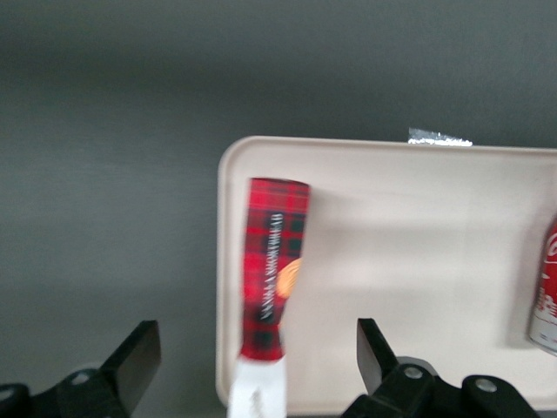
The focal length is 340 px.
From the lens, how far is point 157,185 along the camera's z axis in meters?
0.315

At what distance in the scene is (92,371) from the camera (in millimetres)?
109

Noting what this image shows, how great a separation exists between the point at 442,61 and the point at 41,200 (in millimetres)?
401

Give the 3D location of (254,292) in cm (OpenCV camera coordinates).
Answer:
(-1.7, 5.1, 22.0)

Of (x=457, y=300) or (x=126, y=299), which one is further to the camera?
(x=457, y=300)

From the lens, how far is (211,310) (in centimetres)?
32.7

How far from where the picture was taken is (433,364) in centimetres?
34.5

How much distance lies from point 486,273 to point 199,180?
0.302 m

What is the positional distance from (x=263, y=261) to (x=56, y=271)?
221 mm

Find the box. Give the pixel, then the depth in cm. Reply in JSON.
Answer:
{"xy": [273, 270], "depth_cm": 22.0}

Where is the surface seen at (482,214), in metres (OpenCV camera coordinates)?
(0.203, 0.001, 0.338)

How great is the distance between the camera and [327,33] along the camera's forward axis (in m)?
0.316

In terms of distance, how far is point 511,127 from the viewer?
1.097ft

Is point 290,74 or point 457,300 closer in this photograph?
point 290,74

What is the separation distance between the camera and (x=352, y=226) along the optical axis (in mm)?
329

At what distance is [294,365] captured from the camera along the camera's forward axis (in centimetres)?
33.4

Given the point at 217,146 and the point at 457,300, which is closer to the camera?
the point at 217,146

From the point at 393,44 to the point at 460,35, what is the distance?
67 millimetres
